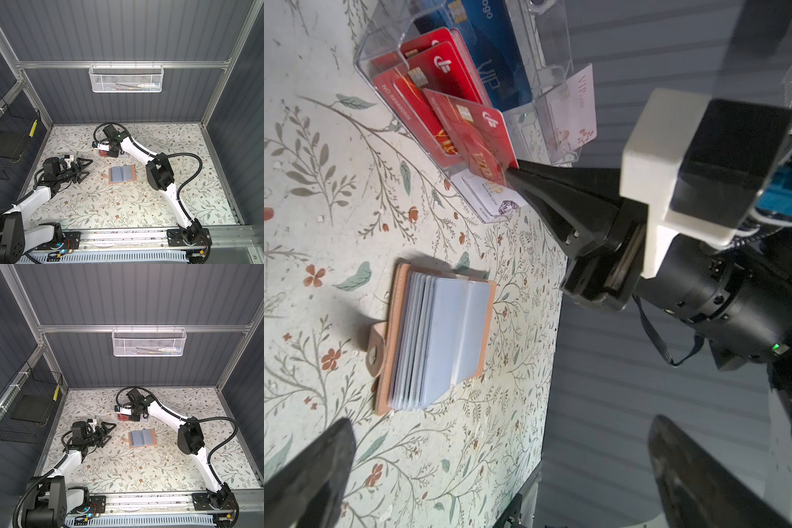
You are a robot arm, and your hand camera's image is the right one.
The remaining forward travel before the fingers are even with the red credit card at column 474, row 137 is 15.4 cm.
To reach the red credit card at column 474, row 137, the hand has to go left.
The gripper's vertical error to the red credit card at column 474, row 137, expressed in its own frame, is 7.0 cm up.
